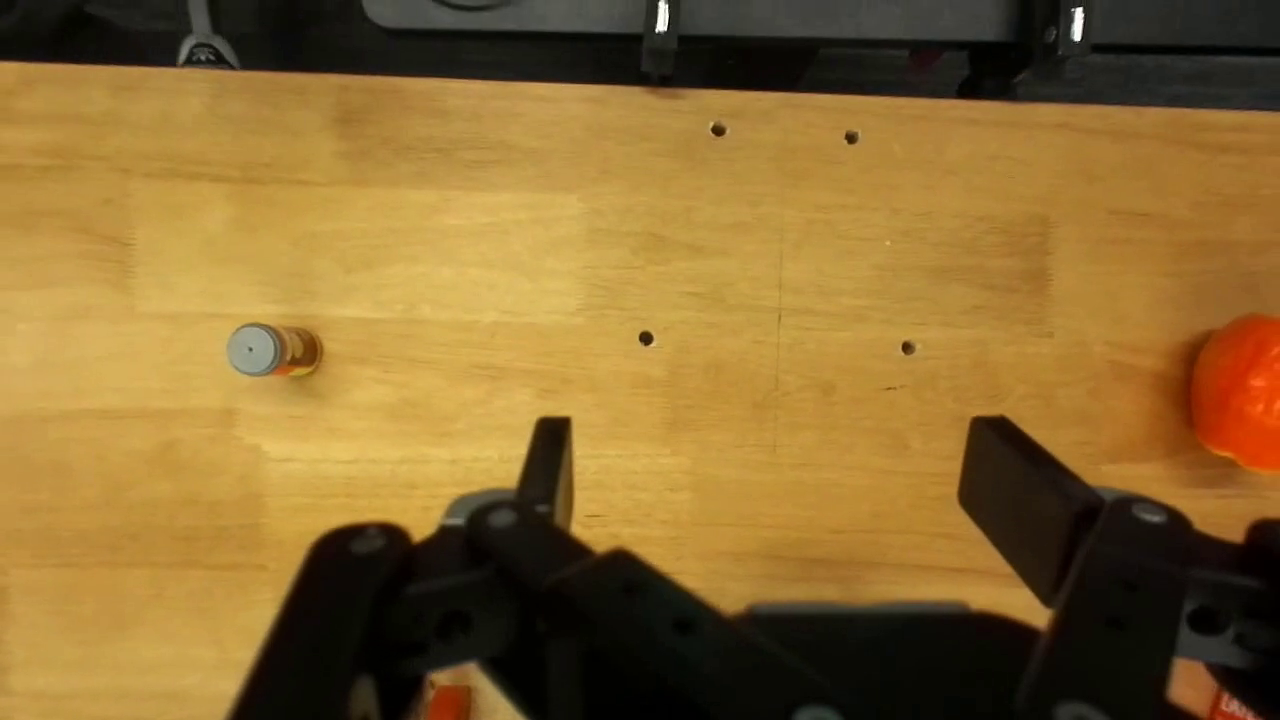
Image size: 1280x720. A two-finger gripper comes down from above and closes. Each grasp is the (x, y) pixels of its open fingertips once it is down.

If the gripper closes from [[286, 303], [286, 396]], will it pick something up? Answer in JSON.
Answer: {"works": true}

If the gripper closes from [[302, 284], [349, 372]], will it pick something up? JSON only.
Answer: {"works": false, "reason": "slips"}

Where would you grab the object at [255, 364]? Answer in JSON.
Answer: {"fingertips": [[280, 392], [281, 307]]}

